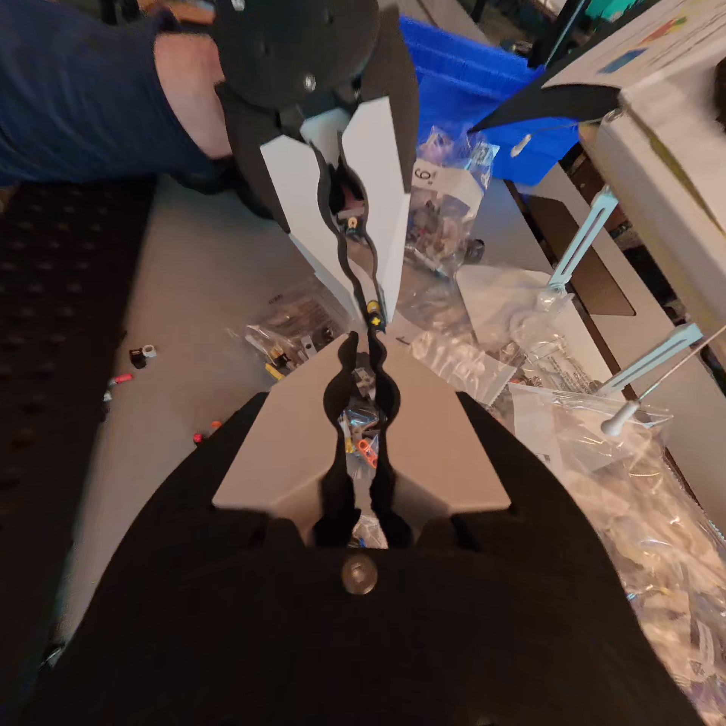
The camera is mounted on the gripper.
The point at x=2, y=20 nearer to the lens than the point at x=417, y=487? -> No.
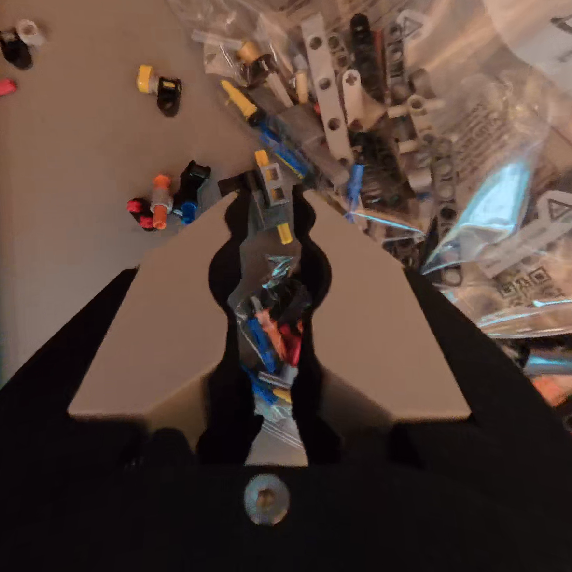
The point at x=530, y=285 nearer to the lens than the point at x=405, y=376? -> No.
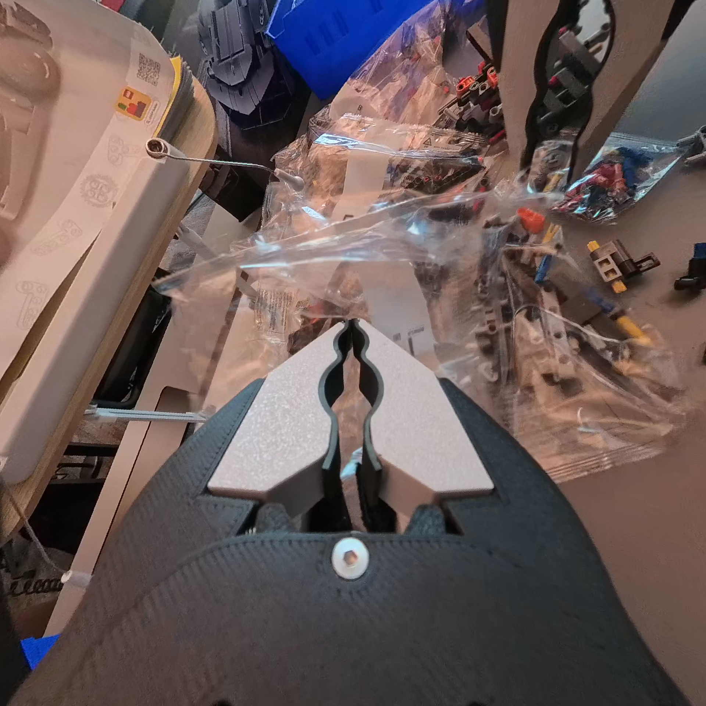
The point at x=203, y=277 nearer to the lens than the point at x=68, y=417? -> No.
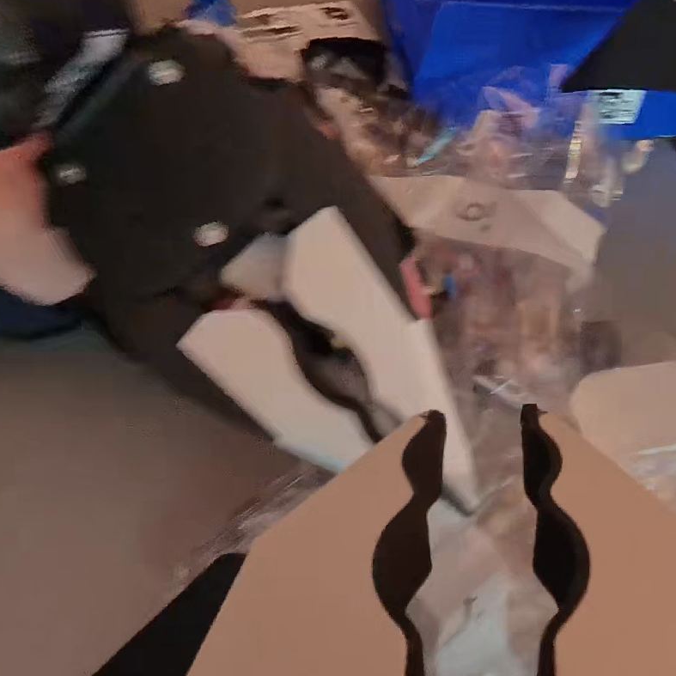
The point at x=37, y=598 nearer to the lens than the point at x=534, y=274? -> Yes.
